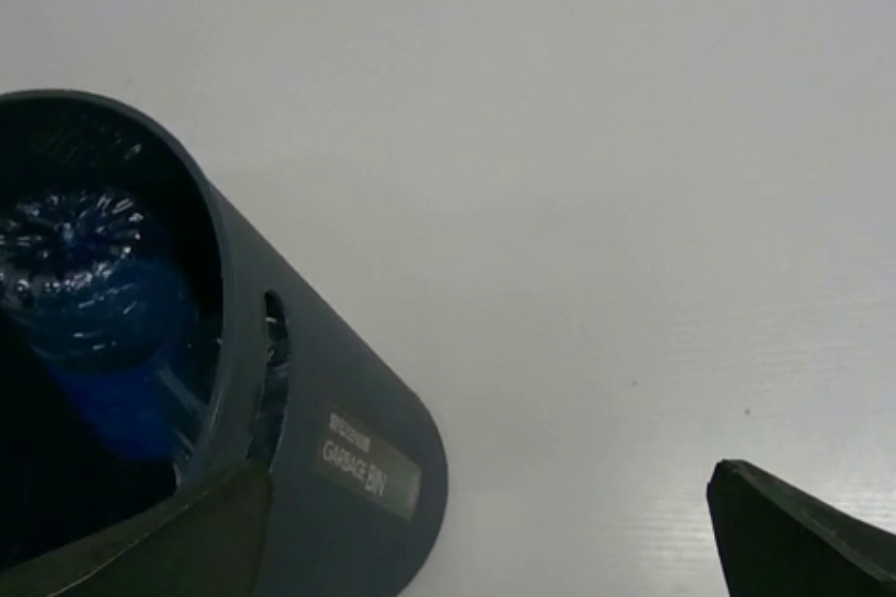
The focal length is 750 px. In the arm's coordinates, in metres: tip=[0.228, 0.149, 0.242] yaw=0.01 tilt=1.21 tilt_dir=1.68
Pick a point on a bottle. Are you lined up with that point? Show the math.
Bottle: pixel (78, 267)
Spot straight below the gripper: (619, 569)
Gap right in the picture ≈ -0.159 m
Gap up in the picture ≈ 0.091 m
Picture right, in the arm's axes = (cos(yaw), sin(yaw)) = (cos(0.01), sin(0.01)) = (1.000, 0.010)
Picture up, in the arm's axes = (-sin(yaw), cos(yaw)) = (-0.010, 1.000)
Move = gap right × picture right + gap up × picture up = -0.159 × (1.000, 0.010) + 0.091 × (-0.010, 1.000) = (-0.160, 0.089) m
Goal = tip + move = (0.228, 0.149) + (-0.160, 0.089) = (0.068, 0.238) m
Length of the move = √((-0.160)² + 0.089²) = 0.183 m
Lined up (within 0.02 m)? 0.183 ≥ 0.02, so no
